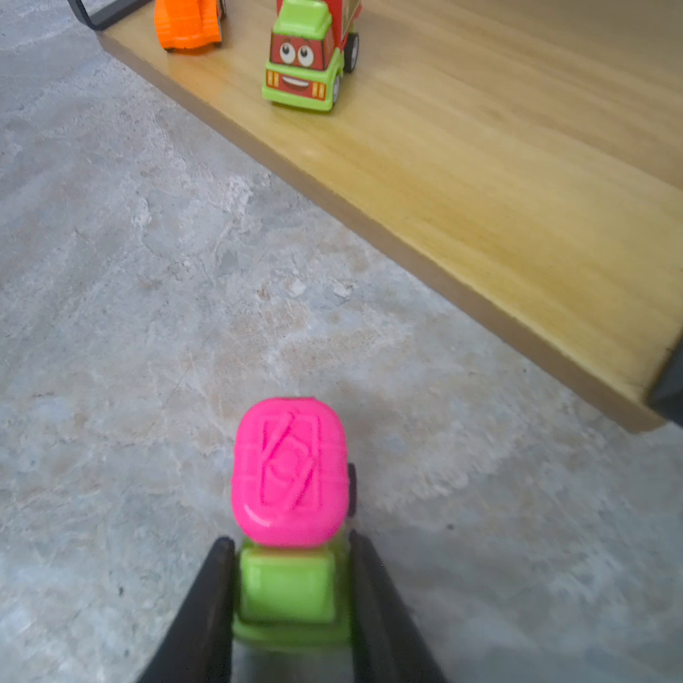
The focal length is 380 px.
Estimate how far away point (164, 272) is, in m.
0.147
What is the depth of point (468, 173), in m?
0.141
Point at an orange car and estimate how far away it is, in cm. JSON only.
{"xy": [181, 29], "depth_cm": 17.3}
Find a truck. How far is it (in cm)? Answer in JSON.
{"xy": [315, 38], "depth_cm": 13.8}
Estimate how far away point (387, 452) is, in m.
0.114
